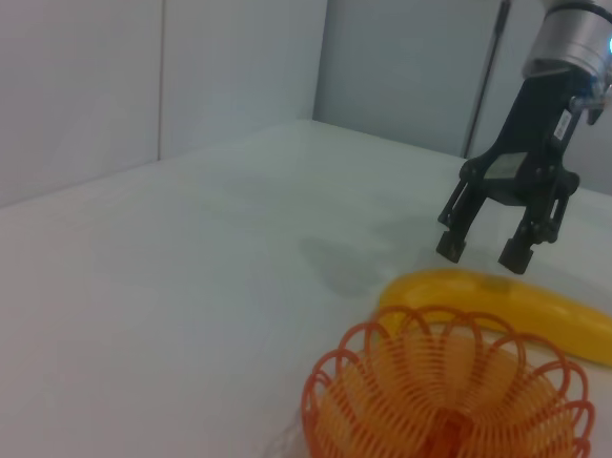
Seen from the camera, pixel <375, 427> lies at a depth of 31cm.
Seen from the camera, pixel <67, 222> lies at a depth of 52cm.
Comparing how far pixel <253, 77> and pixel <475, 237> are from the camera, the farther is pixel <253, 77>.
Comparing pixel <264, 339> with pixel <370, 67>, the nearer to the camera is pixel <264, 339>.
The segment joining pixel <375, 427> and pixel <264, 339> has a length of 11cm.
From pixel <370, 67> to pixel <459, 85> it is 13cm.
